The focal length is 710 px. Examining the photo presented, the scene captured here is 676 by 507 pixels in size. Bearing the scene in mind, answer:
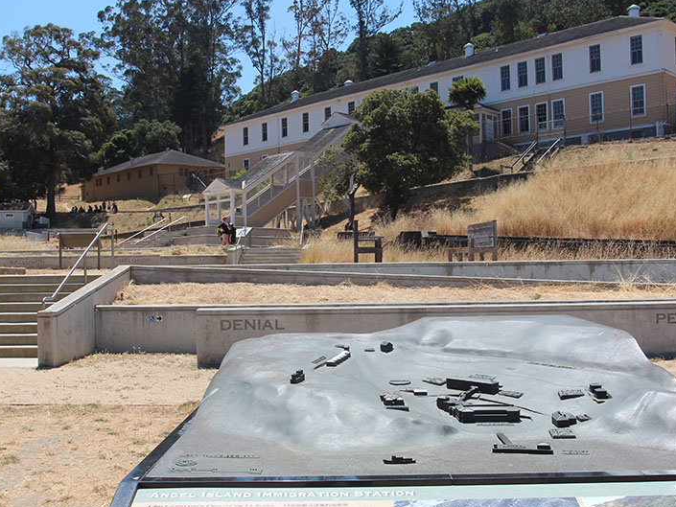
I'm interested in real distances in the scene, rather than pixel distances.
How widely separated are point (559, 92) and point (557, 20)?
29685 millimetres

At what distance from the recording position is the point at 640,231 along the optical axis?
57.8 ft

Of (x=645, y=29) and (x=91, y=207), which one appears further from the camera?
(x=91, y=207)

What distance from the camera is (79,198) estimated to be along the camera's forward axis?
7302 centimetres

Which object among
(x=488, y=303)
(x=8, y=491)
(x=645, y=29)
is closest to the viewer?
(x=8, y=491)

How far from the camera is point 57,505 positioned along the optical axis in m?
5.22

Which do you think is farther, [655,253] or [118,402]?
[655,253]

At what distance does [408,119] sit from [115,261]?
55.1 feet

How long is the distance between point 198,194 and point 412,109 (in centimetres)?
3263

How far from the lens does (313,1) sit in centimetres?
7770

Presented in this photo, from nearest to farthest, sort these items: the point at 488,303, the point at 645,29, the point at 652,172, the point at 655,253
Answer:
the point at 488,303, the point at 655,253, the point at 652,172, the point at 645,29

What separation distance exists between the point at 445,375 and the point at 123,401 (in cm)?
521

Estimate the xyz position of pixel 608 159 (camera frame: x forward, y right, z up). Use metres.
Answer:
(29.92, 11.27, 3.91)

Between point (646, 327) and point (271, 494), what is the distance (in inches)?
362

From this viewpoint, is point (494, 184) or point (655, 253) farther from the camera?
point (494, 184)

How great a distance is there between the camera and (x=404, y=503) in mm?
3026

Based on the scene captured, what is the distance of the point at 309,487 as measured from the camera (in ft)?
10.4

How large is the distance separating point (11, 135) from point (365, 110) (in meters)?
36.5

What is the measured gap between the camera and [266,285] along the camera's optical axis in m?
14.6

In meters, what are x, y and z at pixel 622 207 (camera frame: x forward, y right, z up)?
(18.74, 7.45, 1.20)

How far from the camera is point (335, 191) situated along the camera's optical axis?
105 feet

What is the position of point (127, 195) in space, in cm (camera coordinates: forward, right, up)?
(6579, -1955, 532)

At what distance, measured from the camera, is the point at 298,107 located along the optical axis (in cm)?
5392
